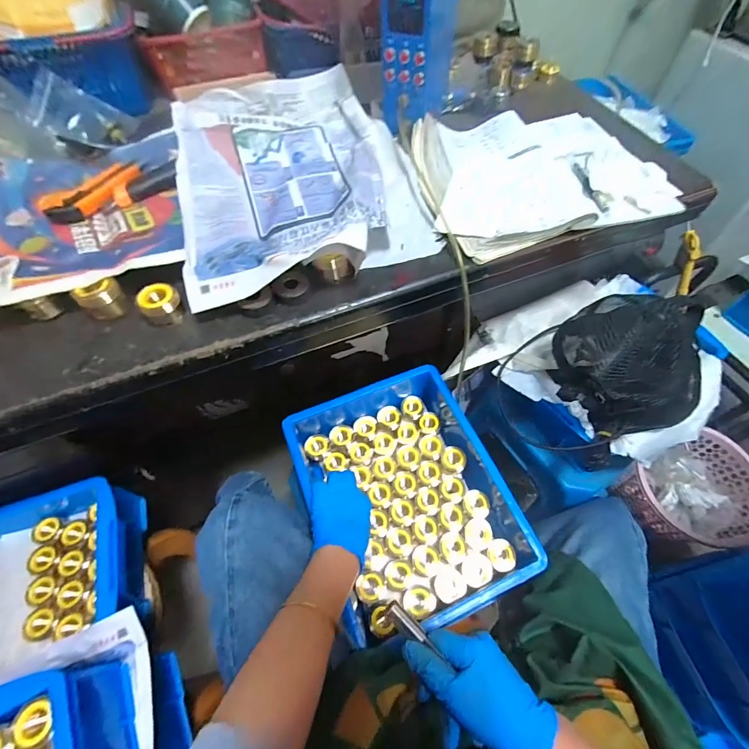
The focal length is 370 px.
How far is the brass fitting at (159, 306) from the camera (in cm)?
39.1
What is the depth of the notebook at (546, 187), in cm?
52.7
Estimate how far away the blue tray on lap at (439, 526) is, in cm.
55.5
